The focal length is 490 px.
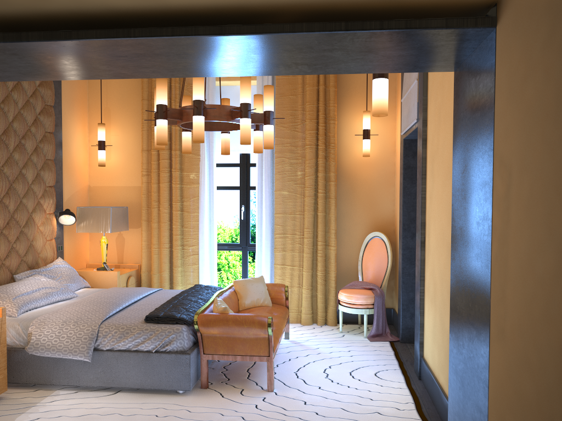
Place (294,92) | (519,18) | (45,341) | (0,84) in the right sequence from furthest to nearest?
(294,92) > (0,84) > (45,341) > (519,18)

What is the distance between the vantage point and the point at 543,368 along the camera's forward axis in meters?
1.30

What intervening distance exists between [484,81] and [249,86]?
7.46ft

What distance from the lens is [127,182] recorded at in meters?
6.25

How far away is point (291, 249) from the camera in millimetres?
5929

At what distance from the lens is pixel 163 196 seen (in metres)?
5.98

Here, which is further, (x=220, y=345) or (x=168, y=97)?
(x=168, y=97)

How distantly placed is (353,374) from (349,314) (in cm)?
184

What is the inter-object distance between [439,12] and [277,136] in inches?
163

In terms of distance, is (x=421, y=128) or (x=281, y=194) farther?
(x=281, y=194)

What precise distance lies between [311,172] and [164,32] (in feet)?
13.3

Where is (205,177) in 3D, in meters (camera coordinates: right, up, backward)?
(-0.93, 0.53, -5.99)

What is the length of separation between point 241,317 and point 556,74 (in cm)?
295

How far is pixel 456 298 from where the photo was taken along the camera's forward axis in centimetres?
219

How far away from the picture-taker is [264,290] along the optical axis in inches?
200

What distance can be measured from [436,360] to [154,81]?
450cm

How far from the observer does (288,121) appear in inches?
231

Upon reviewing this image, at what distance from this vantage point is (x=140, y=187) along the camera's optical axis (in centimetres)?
624

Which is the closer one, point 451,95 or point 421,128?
point 451,95

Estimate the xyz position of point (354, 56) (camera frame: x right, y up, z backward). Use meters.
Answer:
(0.31, 0.69, -2.03)

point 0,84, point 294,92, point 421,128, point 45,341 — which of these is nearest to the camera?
point 45,341

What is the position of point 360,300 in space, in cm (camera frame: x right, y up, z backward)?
(87, -87, -529)

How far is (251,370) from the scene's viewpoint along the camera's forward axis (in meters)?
4.29
